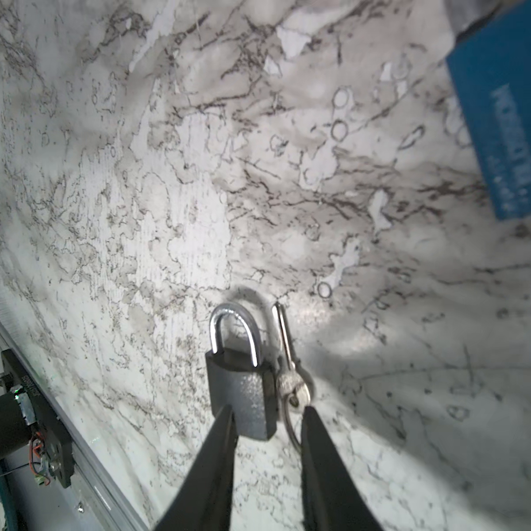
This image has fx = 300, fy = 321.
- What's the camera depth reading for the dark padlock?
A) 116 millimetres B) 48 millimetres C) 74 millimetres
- A)
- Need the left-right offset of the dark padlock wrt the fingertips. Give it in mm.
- 11 millimetres left
